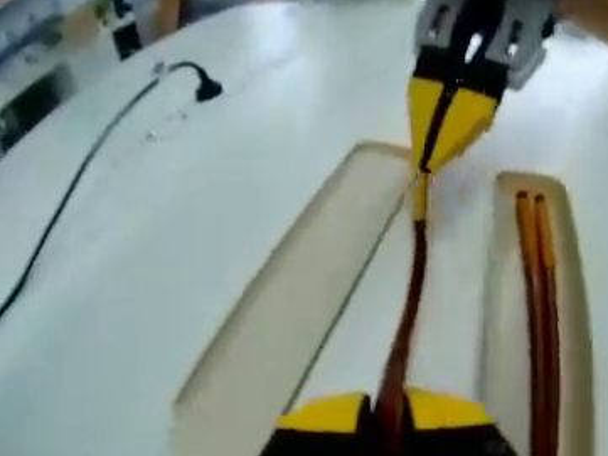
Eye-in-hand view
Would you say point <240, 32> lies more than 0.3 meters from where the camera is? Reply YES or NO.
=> YES
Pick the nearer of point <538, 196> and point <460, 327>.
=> point <460, 327>
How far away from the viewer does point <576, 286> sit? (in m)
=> 0.152
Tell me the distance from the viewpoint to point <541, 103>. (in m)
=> 0.292
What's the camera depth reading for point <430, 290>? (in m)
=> 0.180
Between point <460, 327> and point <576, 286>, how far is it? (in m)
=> 0.075
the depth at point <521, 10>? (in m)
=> 0.143
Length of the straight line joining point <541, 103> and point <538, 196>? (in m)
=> 0.175
